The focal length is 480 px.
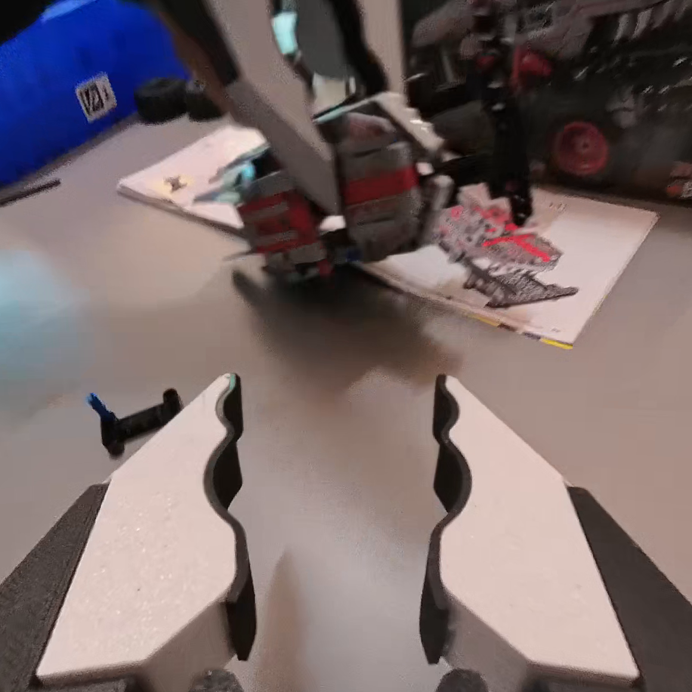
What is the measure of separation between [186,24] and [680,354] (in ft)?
0.78

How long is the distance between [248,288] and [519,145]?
0.550 ft

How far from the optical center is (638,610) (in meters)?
0.06

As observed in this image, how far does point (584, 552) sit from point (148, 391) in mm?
232

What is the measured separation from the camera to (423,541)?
17.4cm

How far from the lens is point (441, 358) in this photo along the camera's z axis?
243 mm

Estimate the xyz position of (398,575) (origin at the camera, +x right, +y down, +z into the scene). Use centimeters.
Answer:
(1.9, 8.6, 16.6)

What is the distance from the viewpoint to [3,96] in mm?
455

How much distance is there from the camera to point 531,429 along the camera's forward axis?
205 millimetres

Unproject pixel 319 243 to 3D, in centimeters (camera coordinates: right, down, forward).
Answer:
(-1.3, -4.4, 23.2)

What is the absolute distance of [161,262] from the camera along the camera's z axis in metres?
0.35

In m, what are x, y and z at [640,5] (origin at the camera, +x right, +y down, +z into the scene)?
(0.143, -0.161, 0.266)

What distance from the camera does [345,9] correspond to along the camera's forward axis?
0.689ft

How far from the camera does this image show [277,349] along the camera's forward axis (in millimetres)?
265

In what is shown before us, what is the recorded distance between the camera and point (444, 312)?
10.53 inches
